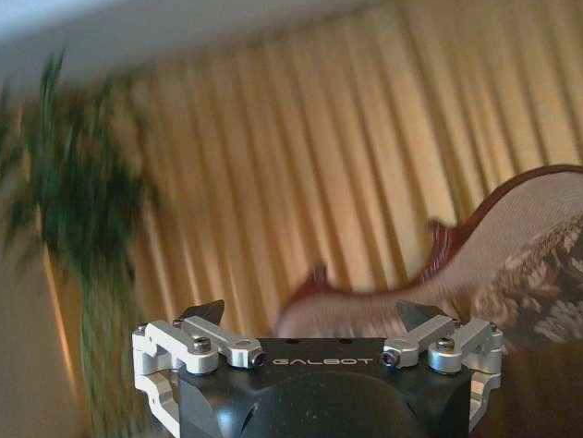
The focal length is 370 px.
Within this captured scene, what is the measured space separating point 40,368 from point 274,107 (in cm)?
215.3

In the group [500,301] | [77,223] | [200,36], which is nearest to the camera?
[500,301]

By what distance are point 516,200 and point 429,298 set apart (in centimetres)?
61.0

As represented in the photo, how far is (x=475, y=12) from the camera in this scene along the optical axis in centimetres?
222.8

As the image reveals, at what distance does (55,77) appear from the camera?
5.275ft

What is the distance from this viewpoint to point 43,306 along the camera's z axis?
7.631ft

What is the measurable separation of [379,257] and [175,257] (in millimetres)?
1298

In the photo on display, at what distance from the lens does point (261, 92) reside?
2332 millimetres

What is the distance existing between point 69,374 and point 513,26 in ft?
11.727

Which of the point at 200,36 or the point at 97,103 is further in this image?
the point at 200,36

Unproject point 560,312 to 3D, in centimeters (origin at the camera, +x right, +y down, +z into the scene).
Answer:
(96.2, 33.6, 128.5)

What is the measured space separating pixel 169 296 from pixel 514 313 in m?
1.915

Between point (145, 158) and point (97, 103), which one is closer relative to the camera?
point (97, 103)

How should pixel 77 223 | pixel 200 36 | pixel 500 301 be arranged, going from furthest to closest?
pixel 200 36 > pixel 77 223 > pixel 500 301

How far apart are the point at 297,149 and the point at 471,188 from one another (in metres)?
1.086

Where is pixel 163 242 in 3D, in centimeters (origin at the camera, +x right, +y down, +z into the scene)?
(-83.7, 15.4, 237.0)

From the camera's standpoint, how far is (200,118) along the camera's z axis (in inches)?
93.33

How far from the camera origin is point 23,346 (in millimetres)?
2113

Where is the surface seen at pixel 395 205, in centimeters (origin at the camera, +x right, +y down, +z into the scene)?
(63.5, -8.2, 221.4)

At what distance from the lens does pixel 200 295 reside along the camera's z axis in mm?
2330

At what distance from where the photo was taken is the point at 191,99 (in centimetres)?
238.1

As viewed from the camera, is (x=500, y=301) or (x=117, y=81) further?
(x=117, y=81)

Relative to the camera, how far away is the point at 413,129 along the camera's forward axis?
220.1cm
